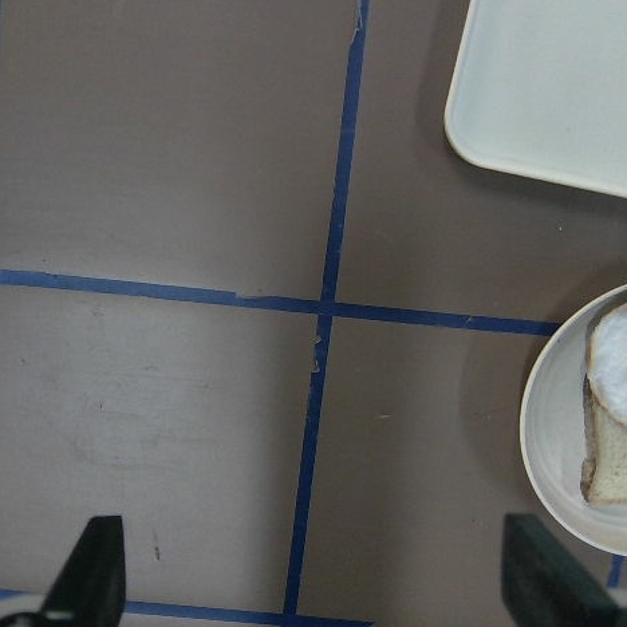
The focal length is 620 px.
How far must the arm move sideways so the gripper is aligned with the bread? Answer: The left/right displacement of the bread relative to the tool tip is 24.1 cm to the right.
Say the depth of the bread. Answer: The distance between the lens and the bread is 43.3 cm.
